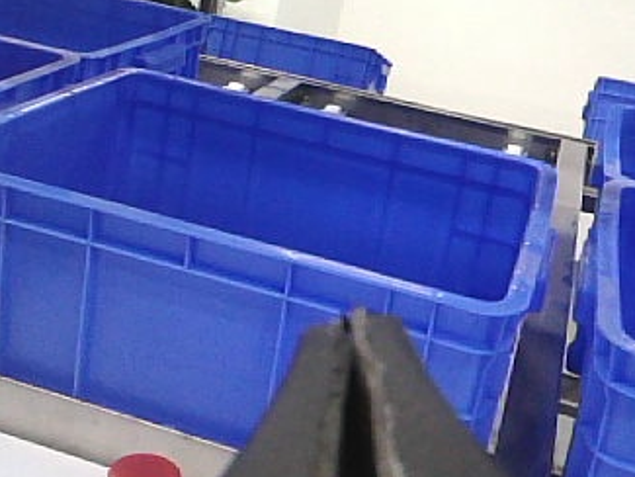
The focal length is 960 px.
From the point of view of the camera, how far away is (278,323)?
2.047 ft

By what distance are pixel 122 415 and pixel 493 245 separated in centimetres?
37.5

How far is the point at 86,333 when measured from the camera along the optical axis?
2.205ft

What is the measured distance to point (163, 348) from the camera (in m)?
0.660

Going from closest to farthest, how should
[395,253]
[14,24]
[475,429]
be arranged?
1. [475,429]
2. [395,253]
3. [14,24]

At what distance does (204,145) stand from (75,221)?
1.003 feet

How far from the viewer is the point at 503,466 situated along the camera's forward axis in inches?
27.03

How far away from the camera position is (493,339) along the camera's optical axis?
1.905ft

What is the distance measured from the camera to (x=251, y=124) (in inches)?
36.04

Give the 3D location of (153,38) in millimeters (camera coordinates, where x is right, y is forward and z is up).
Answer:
(-189, 1089, 229)

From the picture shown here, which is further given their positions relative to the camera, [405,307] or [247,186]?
[247,186]

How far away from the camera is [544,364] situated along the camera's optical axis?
0.822 m

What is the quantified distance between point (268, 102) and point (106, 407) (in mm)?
340

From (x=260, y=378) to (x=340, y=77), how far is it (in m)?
1.705

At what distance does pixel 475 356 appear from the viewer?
588 millimetres

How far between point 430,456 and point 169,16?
122.3cm

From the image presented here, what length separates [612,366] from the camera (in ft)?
1.856

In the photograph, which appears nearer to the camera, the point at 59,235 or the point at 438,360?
the point at 438,360

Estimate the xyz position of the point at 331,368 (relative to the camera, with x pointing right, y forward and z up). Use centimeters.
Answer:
(0.1, 10.0, -1.3)

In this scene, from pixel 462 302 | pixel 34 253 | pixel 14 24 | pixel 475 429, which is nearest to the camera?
pixel 462 302

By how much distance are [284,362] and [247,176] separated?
33.1cm

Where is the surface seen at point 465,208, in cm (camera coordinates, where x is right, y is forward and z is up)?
(13.6, 87.9, 2.8)
